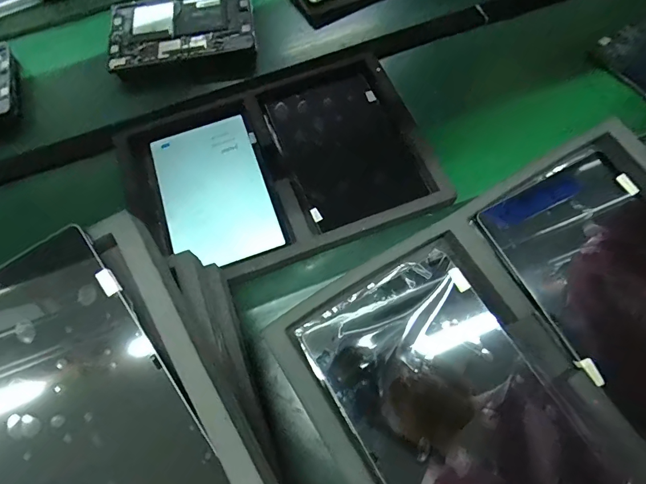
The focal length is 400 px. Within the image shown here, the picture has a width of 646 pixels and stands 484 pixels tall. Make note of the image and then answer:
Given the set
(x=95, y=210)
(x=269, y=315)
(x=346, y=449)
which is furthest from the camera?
(x=95, y=210)

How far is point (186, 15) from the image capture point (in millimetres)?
756

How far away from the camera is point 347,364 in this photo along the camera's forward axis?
726 mm

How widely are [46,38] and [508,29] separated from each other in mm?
870

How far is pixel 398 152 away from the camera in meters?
0.58

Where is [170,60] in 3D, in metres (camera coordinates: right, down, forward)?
(-0.275, -0.328, 0.713)

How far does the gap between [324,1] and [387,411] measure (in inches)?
31.34

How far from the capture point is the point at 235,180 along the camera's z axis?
58.9 cm

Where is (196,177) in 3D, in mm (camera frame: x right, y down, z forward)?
(-189, -97, 592)

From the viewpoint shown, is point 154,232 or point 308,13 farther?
point 308,13

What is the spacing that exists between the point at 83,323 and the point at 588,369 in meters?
0.43

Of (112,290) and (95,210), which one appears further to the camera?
(95,210)

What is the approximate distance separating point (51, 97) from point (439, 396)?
860 mm

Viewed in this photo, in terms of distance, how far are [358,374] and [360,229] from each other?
0.33 metres

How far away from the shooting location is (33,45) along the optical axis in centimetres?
78.4

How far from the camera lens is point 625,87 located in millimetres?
632

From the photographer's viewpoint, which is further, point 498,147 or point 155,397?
point 498,147

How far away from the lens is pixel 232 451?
0.28m

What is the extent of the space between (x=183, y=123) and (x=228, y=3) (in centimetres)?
31.5

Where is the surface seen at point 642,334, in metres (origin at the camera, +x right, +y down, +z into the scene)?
(0.437, 0.127, 0.541)

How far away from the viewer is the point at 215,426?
28.5 cm

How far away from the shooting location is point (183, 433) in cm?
29.2

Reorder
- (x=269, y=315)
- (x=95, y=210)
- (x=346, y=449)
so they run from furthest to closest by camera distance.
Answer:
(x=95, y=210)
(x=269, y=315)
(x=346, y=449)
